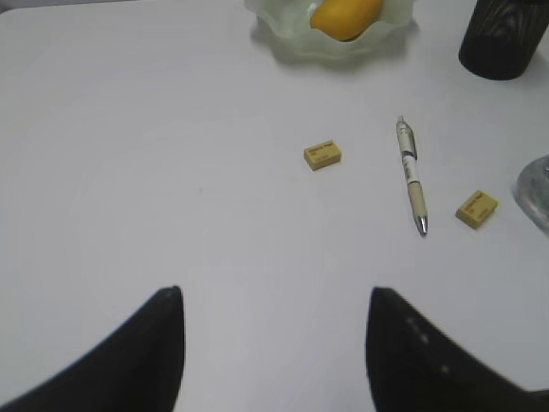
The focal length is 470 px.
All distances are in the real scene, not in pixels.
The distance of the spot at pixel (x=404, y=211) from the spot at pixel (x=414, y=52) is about 9.8 inches.
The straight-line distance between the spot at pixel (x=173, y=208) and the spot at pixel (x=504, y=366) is 11.6 inches.
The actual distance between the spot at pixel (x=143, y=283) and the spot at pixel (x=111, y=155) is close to 6.1 inches.
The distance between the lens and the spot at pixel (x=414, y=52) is 22.6 inches.
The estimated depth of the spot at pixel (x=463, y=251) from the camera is 15.8 inches.
